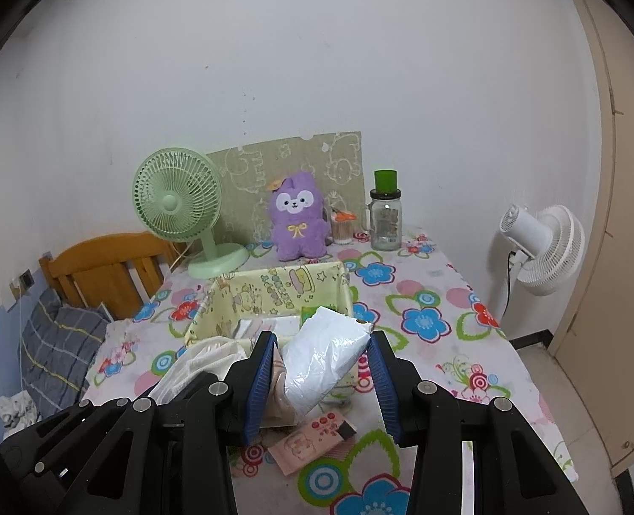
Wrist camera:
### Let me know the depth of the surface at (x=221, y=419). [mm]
63 millimeters

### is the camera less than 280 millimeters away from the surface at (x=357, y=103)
No

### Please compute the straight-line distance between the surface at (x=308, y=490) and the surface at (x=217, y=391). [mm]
213 millimeters

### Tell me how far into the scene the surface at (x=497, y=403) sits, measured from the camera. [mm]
59 millimeters

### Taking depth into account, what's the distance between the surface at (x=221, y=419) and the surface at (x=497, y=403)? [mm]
87 millimeters

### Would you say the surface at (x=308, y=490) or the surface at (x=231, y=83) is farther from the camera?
The surface at (x=231, y=83)

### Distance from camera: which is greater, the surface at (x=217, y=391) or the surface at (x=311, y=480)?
The surface at (x=311, y=480)

